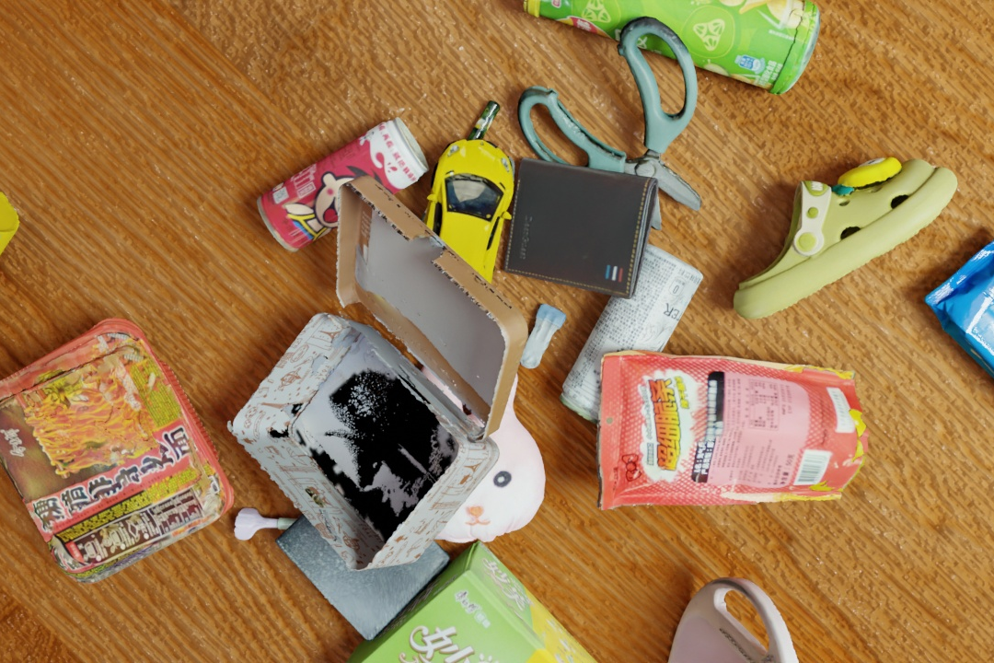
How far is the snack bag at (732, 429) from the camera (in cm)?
66.7
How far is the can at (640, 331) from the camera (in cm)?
68.8
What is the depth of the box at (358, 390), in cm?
64.0
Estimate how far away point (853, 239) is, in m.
0.61
